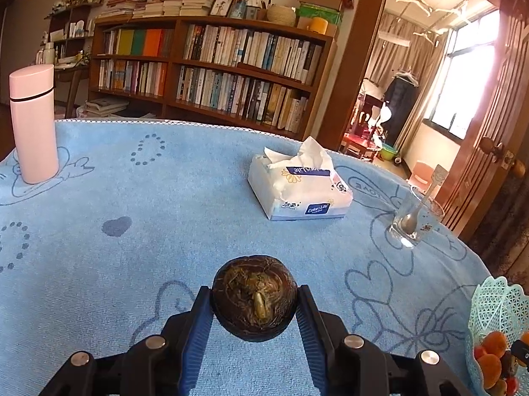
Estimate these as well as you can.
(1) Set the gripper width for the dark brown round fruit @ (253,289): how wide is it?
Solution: About 1.4 inches
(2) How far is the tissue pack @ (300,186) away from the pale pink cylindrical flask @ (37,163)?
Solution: About 14.0 inches
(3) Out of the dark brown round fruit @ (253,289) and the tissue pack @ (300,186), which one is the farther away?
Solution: The tissue pack
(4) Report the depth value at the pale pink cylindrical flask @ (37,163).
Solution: About 9.9 inches
